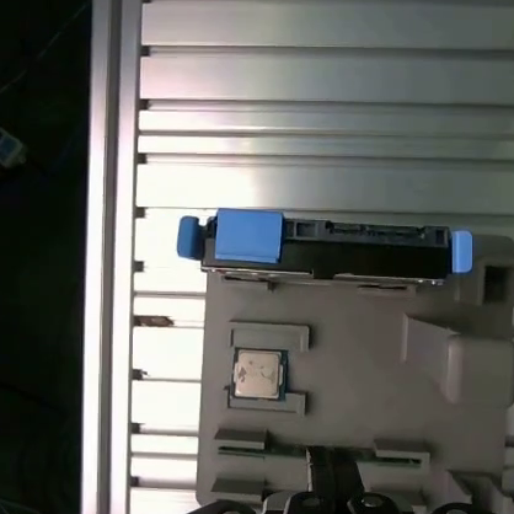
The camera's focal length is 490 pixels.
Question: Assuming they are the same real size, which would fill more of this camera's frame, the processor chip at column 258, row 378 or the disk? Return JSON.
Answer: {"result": "the disk"}

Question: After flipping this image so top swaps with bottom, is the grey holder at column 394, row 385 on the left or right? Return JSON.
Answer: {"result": "right"}

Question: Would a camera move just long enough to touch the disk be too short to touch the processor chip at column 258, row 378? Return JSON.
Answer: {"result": "yes"}

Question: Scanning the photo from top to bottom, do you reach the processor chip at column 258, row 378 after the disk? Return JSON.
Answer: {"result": "yes"}

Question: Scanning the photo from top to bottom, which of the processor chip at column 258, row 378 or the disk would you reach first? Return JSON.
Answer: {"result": "the disk"}

